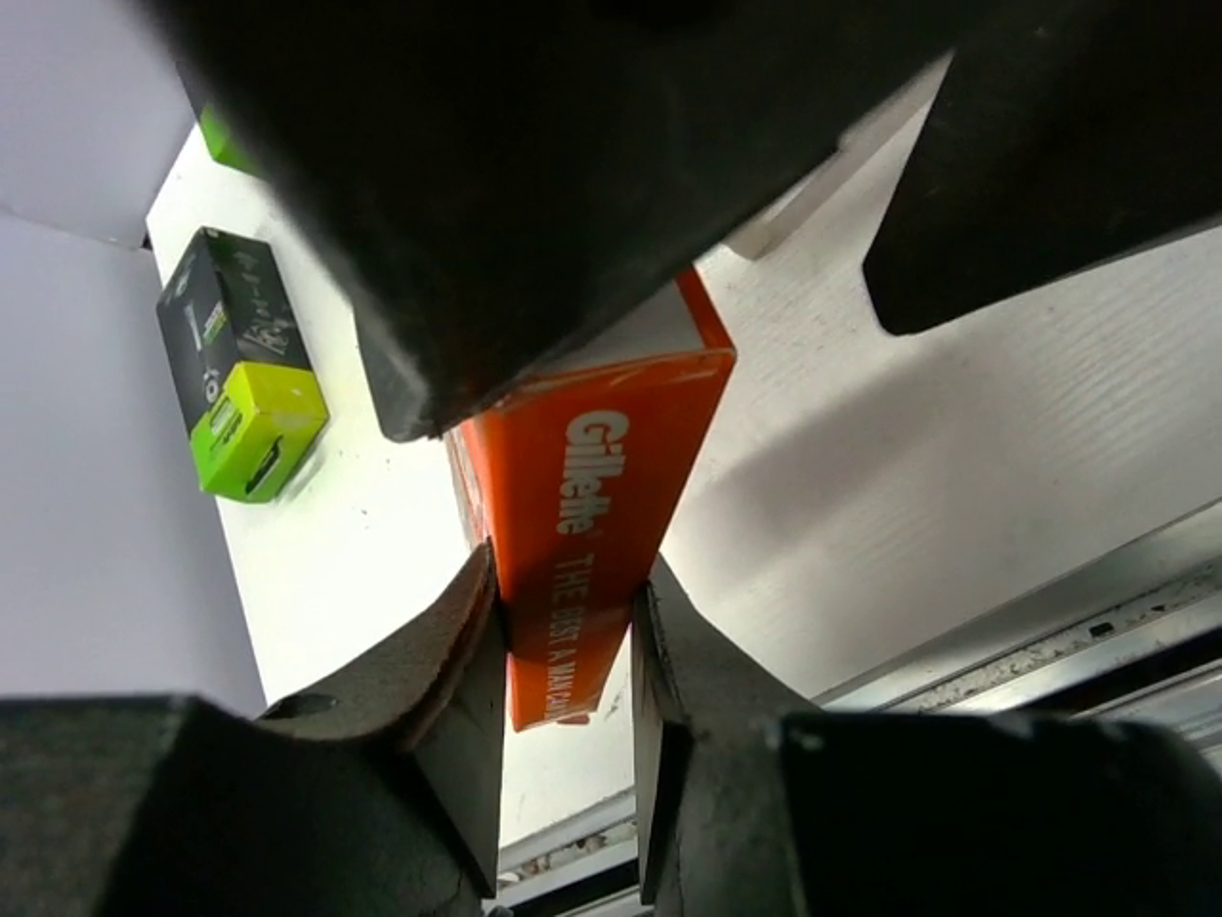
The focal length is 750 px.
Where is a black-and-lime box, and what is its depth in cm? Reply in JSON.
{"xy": [252, 402], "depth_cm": 50.5}
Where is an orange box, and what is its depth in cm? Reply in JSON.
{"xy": [569, 472], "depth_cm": 9.6}
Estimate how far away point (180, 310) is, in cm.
57.8
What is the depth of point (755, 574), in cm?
32.7
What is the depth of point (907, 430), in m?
0.289
